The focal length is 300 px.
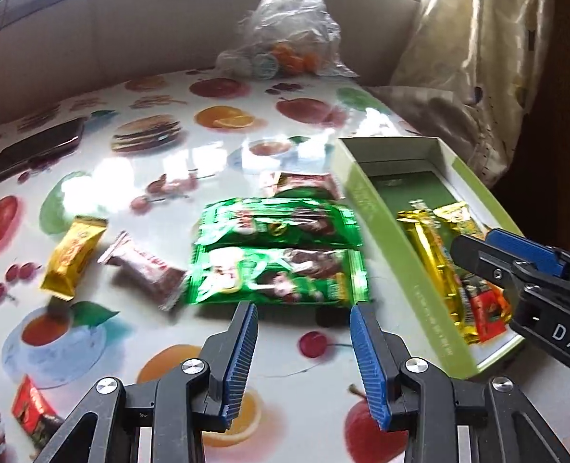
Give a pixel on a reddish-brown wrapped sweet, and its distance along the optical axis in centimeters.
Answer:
(145, 273), 18.7 centimeters

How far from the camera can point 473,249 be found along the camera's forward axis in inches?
5.39

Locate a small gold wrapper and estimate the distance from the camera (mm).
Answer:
(71, 260), 183 mm

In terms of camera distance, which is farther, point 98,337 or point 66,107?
point 66,107

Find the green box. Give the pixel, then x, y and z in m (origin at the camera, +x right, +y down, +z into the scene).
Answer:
(366, 201), at (0.070, -0.026, 0.249)

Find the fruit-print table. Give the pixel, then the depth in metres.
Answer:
(121, 345), 0.168 metres

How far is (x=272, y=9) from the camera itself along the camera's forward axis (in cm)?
37.3

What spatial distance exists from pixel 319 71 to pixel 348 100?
0.259 ft

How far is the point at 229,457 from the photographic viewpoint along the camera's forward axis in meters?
0.134

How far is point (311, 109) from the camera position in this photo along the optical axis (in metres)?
0.399

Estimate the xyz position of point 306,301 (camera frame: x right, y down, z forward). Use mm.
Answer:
(14, 47, 194)

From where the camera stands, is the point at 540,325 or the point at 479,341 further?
the point at 479,341

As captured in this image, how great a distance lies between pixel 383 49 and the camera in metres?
0.627

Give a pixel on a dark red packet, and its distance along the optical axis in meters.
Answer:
(303, 184), 0.263 meters

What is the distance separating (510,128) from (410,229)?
0.554m

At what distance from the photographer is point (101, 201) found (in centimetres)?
24.8

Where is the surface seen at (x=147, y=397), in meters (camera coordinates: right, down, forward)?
(-0.040, 0.047, 0.068)

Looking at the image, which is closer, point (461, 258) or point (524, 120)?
point (461, 258)

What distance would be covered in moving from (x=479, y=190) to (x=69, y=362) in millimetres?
410

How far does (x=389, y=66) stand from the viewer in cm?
66.7

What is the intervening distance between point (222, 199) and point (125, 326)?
14.0cm

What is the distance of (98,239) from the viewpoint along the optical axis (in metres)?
0.212
